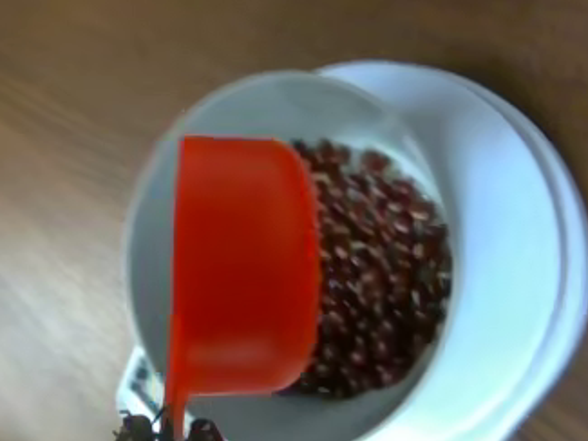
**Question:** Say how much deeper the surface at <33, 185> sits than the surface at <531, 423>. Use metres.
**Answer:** 0.158

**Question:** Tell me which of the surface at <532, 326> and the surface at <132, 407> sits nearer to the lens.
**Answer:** surface at <532, 326>

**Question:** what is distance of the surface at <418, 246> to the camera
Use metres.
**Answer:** 0.204

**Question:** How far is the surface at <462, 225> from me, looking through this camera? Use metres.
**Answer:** 0.201

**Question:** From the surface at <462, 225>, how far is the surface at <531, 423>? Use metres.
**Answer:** 0.082

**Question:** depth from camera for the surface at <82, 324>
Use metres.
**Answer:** 0.350

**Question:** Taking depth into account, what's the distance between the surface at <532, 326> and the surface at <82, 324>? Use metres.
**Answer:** 0.258

